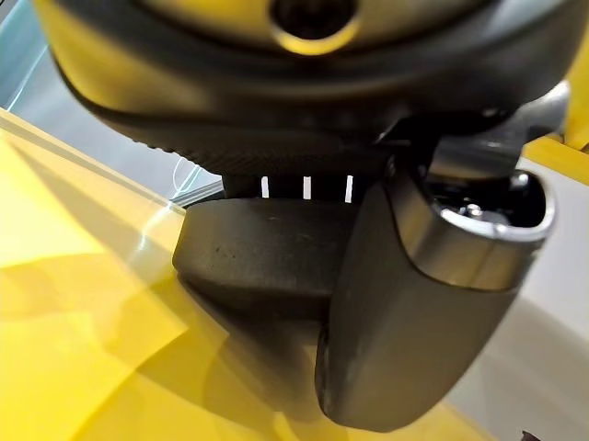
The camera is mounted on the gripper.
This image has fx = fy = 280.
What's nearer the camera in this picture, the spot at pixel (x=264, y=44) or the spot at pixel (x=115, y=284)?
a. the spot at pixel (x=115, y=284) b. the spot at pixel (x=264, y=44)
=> b
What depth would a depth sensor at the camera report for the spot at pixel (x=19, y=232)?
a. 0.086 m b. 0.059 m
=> a
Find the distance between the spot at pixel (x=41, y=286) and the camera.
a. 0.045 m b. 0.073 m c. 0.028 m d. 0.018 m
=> b
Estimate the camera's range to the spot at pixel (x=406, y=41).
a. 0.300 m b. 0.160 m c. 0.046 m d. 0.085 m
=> c
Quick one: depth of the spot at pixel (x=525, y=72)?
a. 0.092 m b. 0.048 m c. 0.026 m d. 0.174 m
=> b
